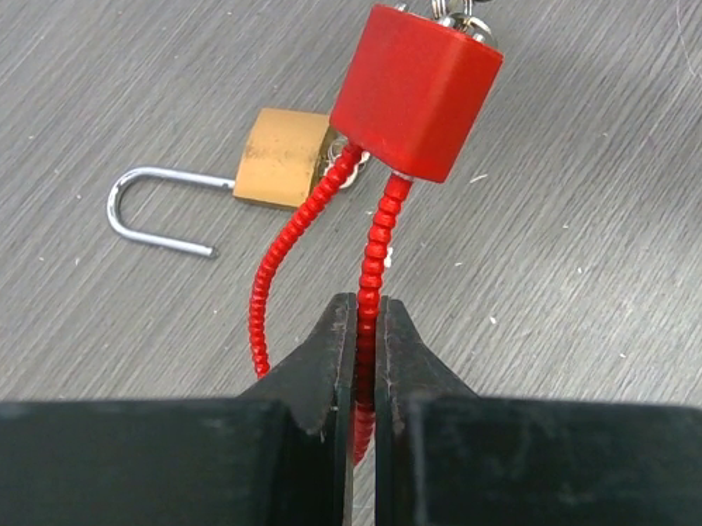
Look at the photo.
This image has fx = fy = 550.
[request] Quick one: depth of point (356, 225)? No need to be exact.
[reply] 30 cm.
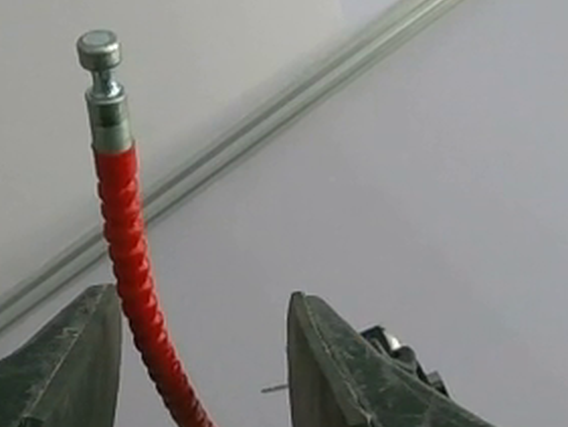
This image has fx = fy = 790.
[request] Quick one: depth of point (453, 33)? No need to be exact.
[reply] 92 cm.
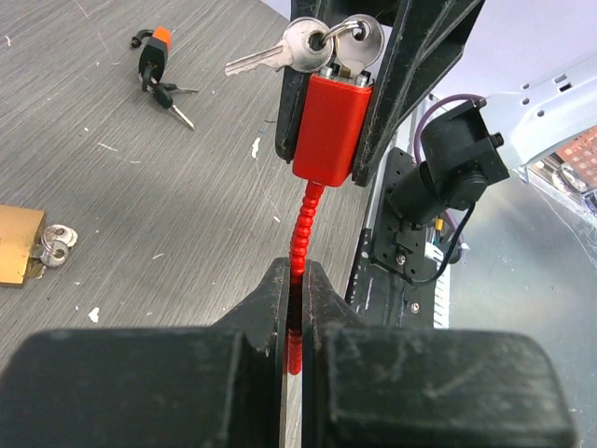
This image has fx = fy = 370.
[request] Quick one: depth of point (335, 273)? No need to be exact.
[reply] 38 cm.
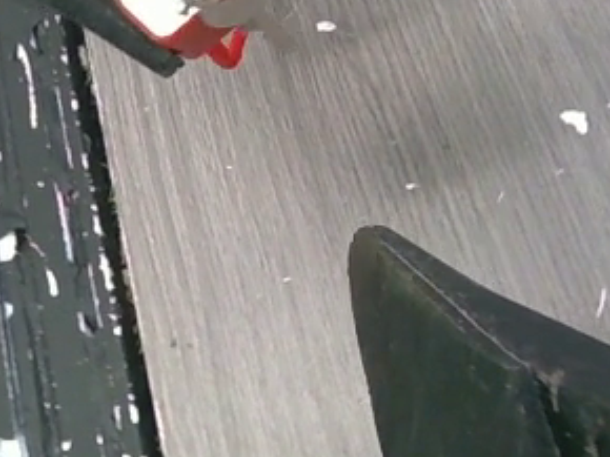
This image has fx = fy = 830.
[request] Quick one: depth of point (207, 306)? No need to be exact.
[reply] 35 cm.
